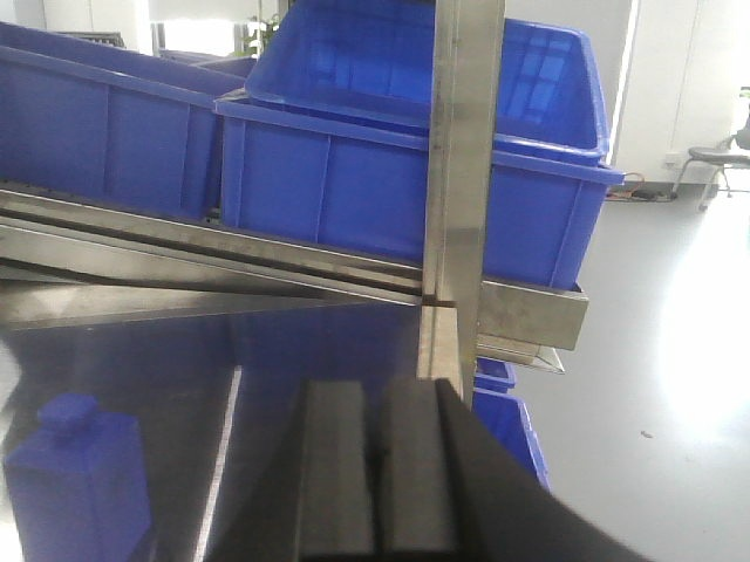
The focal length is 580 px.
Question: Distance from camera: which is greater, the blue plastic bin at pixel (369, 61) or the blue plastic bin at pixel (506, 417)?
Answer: The blue plastic bin at pixel (506, 417).

